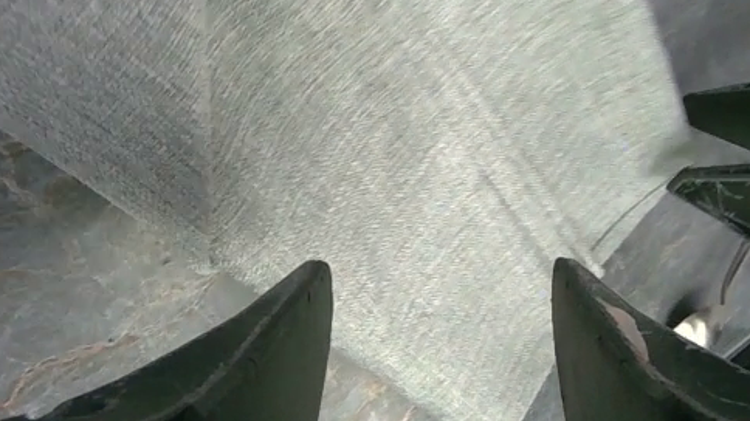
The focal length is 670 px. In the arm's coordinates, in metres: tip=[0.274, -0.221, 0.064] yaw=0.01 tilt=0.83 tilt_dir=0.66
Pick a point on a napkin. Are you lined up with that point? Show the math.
Napkin: at (402, 82)
Going straight down, the gripper lands at: (328, 209)
Offset right in the picture ~ 0.027 m
Offset up in the picture ~ 0.030 m
Picture right, in the arm's axes = (cos(yaw), sin(yaw)) = (cos(0.01), sin(0.01)) = (1.000, 0.010)
Picture up, in the arm's axes = (-sin(yaw), cos(yaw)) = (-0.010, 1.000)
Move = offset right * picture right + offset up * picture up = 0.027 * (1.000, 0.010) + 0.030 * (-0.010, 1.000) = (0.027, 0.030) m
New position = tip + move = (0.274, -0.221) + (0.027, 0.030) = (0.301, -0.191) m
Length of the move = sqrt(0.027**2 + 0.030**2) = 0.040 m
Lined up (within 0.02 m)? 0.040 >= 0.02, so no
